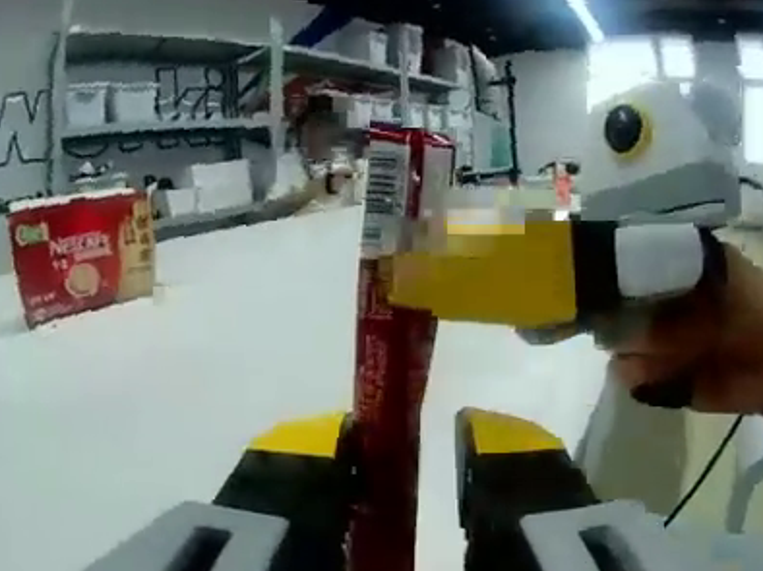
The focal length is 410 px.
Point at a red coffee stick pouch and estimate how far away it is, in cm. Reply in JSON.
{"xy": [407, 161], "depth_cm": 10.5}
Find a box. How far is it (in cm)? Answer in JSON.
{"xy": [80, 248], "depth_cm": 45.2}
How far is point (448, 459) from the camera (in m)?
0.232
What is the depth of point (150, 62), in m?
2.298
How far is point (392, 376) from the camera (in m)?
0.098
